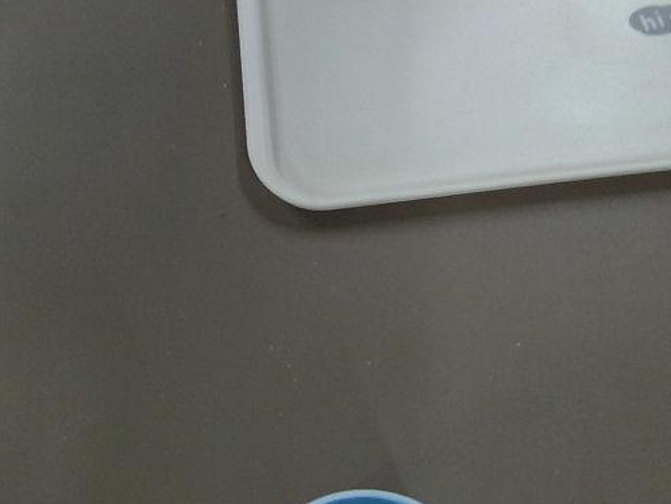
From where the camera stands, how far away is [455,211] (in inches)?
11.34

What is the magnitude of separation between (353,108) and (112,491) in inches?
8.01

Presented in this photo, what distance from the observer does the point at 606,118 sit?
0.969 ft

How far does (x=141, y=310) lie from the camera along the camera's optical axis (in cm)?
28.1

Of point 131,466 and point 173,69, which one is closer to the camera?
point 131,466

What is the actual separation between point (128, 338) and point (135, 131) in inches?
3.99

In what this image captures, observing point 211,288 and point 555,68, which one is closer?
point 211,288

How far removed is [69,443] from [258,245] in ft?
0.39

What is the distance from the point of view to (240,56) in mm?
307

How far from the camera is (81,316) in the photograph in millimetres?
281

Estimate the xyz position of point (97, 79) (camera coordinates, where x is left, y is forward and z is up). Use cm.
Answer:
(12.0, 31.0, 8.8)

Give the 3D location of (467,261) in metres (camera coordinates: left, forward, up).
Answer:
(-0.059, 0.282, -0.004)

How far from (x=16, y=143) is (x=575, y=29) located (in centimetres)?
28.0

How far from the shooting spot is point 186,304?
0.921 feet

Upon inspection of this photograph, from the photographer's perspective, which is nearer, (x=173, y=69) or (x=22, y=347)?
(x=22, y=347)

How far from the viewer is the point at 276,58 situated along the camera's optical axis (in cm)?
30.9

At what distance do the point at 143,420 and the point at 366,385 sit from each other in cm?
9.8

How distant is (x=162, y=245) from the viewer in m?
0.29

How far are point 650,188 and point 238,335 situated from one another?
0.20 m

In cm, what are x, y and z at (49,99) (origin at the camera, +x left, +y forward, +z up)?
(14.5, 30.8, 7.7)

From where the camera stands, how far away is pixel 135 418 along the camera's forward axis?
269mm
